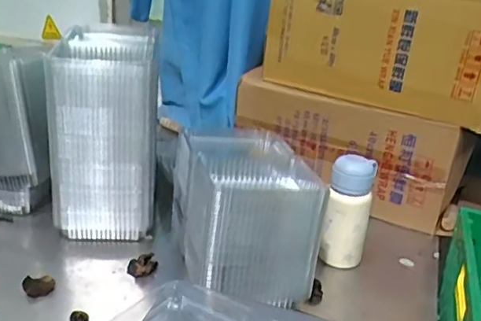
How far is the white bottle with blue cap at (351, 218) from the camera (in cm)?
90.5
